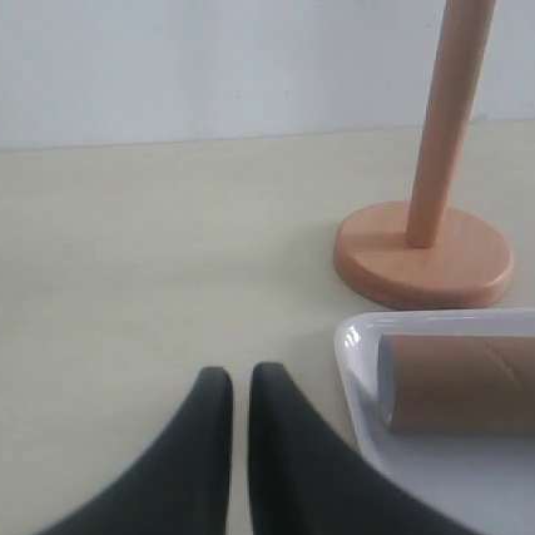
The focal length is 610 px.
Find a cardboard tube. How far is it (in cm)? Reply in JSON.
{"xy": [511, 385], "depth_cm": 30.5}
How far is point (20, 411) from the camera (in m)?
0.354
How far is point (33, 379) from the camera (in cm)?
37.5
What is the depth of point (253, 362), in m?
0.383
